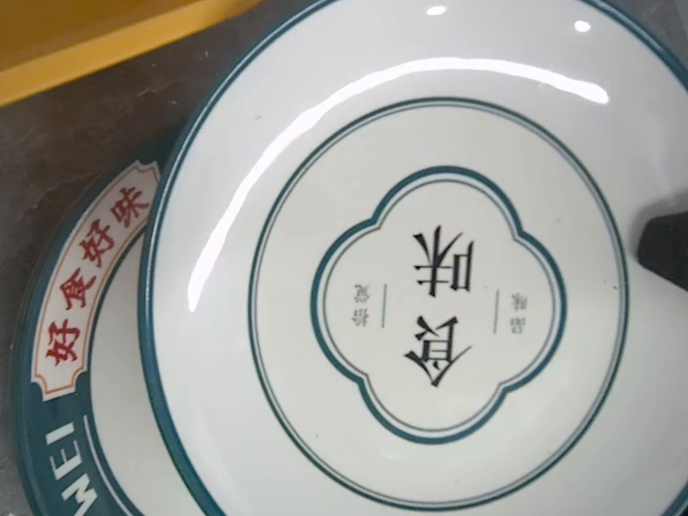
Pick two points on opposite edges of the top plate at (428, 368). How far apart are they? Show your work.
Physical span ≈ 17.8 cm
Edges: (142, 305), (670, 285)
Span in pixels = √((670 - 142)² + (305 - 285)²) = 528 px
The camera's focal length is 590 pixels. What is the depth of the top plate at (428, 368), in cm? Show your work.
Depth = focal length · physical span / span in pixels = 590 · 17.8 / 528 = 19.9 cm
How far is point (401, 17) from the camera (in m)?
0.18
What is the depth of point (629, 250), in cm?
20.1
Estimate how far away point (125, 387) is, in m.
0.23
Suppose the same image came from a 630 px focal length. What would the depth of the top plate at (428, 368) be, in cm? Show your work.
Depth = focal length · physical span / span in pixels = 630 · 17.8 / 528 = 21.2 cm
